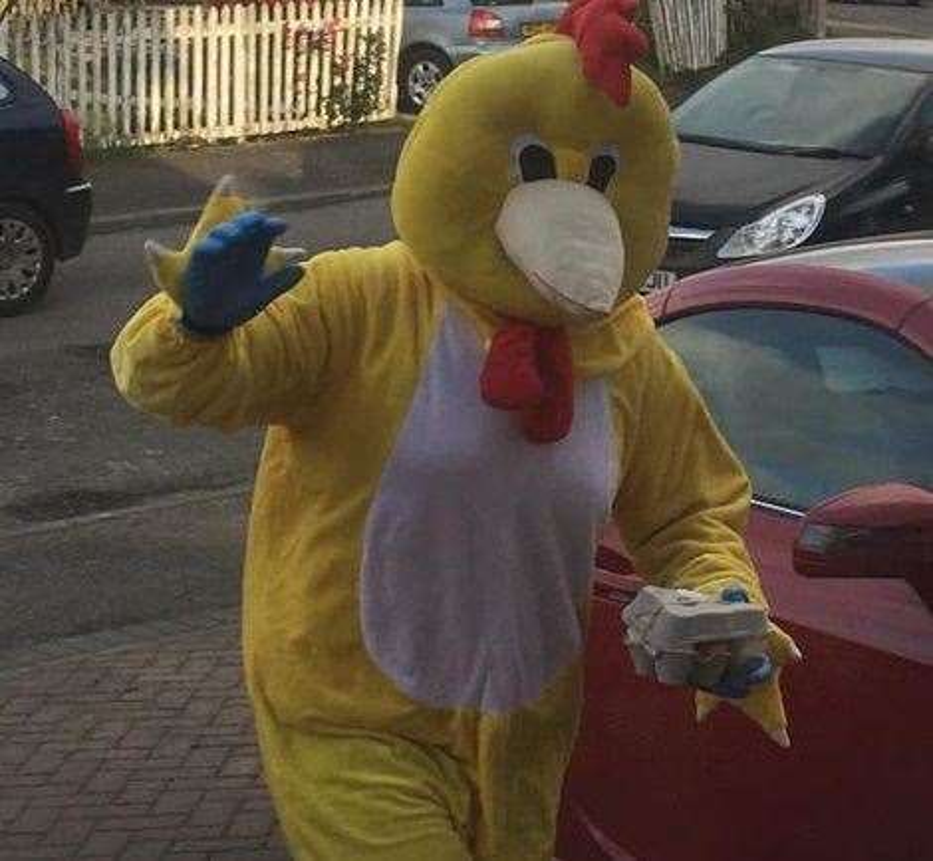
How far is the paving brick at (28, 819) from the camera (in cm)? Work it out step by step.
Endpoints: (0, 817), (50, 817)
Real size: about 11.8 cm
Size in pixels = 50 - 0 = 50 px
Focal length: about 2540 px
Depth = focal length * real size / size in pixels = 2540 * 11.8 / 50 = 599.4 cm
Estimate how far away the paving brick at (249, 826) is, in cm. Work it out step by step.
Endpoints: (229, 825), (277, 825)
Real size: about 11.1 cm
Size in pixels = 277 - 229 = 48 px
Depth = focal length * real size / size in pixels = 2540 * 11.1 / 48 = 587.4 cm
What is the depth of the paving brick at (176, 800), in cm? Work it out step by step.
Endpoints: (154, 804), (199, 799)
Real size: about 10.9 cm
Size in pixels = sqrt((199 - 154)^2 + (804 - 799)^2) = 45 px
Depth = focal length * real size / size in pixels = 2540 * 10.9 / 45 = 615.2 cm
